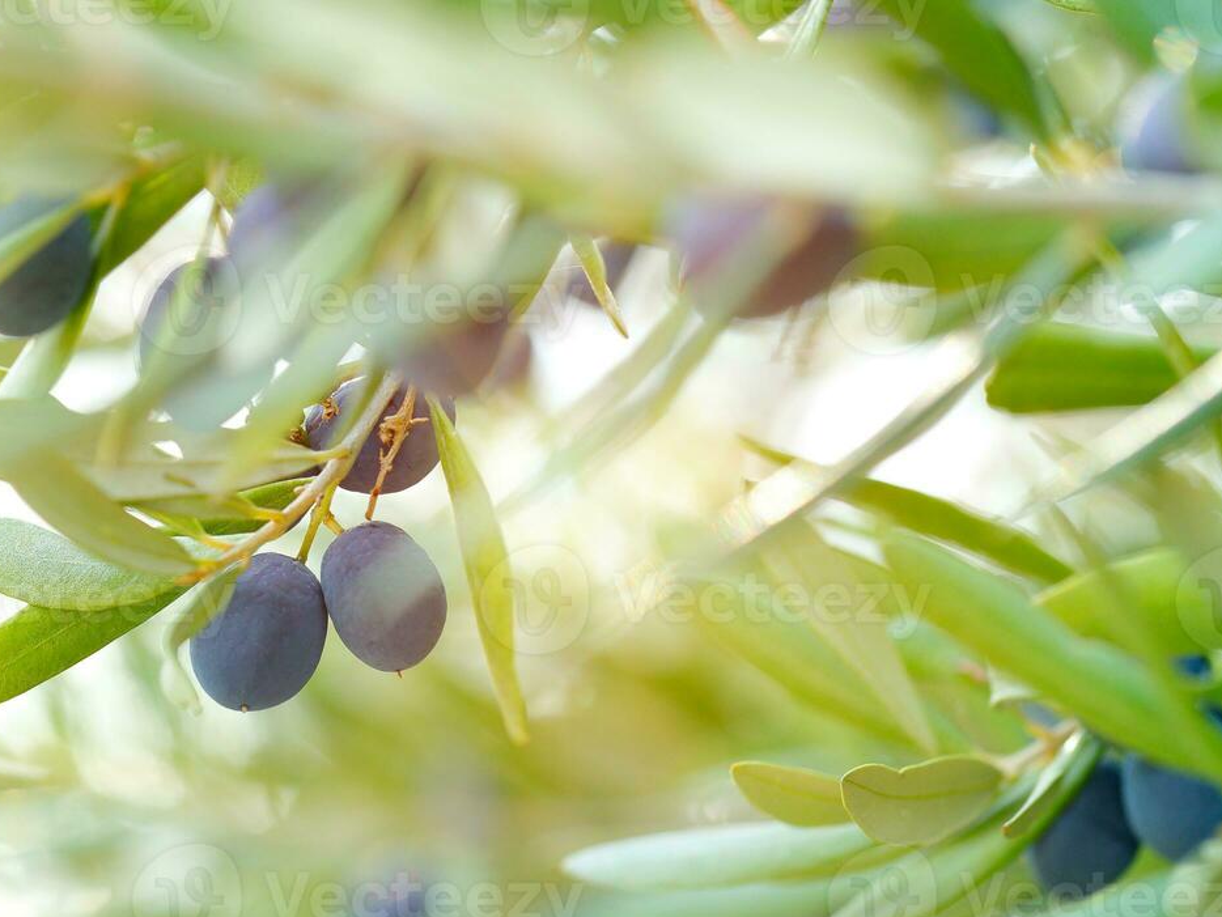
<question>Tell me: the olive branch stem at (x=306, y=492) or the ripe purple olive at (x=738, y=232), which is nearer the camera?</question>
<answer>the ripe purple olive</answer>
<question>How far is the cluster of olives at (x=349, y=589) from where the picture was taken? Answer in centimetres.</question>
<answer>29.1 cm</answer>
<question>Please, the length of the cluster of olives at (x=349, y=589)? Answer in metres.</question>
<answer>0.043 m</answer>
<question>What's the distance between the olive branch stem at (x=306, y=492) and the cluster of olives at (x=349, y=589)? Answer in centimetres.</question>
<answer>1.3 cm</answer>
